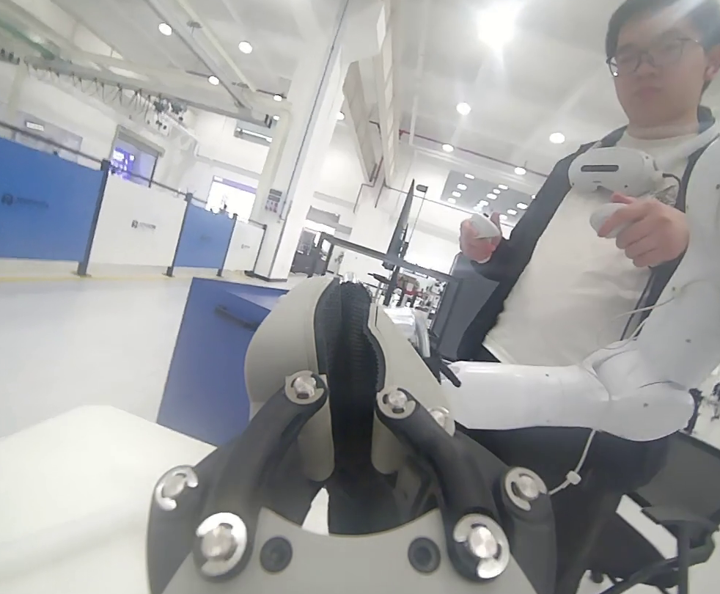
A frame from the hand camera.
[request] Depth estimate for the point at (x=173, y=501), please.
Options: 0.07 m | 0.14 m | 0.10 m | 0.20 m
[reply] 0.07 m
[request] Depth estimate for the point at (x=56, y=334), please.
Options: 6.39 m | 2.05 m | 1.16 m | 3.61 m
[reply] 2.05 m
[request] Depth estimate for the point at (x=135, y=550), please.
Options: 0.63 m | 1.16 m | 2.13 m | 0.34 m
[reply] 0.34 m
[request] Depth estimate for the point at (x=185, y=402), please.
Options: 0.92 m | 1.87 m
[reply] 0.92 m
[request] Depth estimate for the point at (x=197, y=126), please.
Options: 1.33 m | 0.62 m | 6.21 m | 2.88 m
[reply] 6.21 m
[request] Depth estimate for the point at (x=245, y=273), please.
Options: 0.63 m | 2.87 m | 6.09 m | 1.35 m
[reply] 6.09 m
